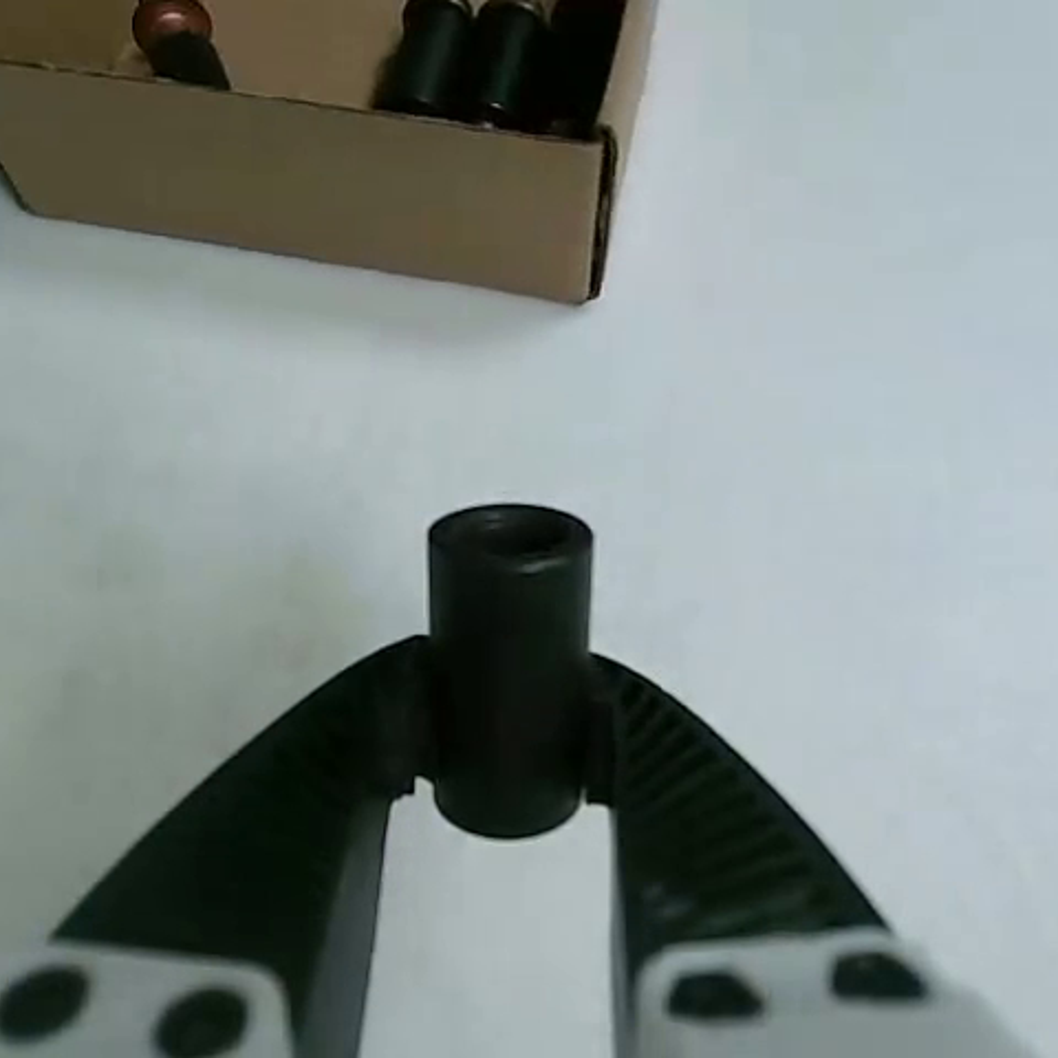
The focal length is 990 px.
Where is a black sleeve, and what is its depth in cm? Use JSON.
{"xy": [510, 664], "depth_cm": 11.6}
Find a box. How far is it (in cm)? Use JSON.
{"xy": [256, 168], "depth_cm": 22.7}
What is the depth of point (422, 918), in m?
0.19
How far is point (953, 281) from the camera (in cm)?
25.5
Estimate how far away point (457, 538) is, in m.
0.12
